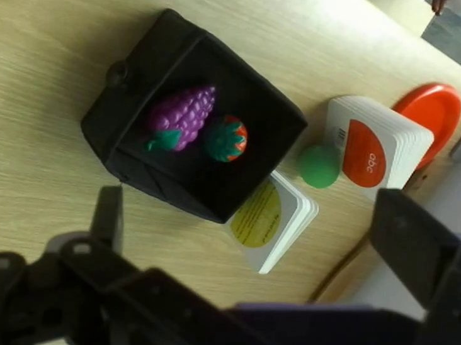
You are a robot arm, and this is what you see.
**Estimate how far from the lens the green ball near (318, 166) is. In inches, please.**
21.4 inches from the camera.

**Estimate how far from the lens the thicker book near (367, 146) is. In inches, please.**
19.8 inches from the camera.

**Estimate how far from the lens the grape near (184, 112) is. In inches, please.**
16.2 inches from the camera.

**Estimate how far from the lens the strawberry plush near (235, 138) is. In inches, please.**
17.6 inches from the camera.

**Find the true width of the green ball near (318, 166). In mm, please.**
My estimate is 50 millimeters.

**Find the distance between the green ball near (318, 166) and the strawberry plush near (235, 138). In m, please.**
approx 0.151 meters

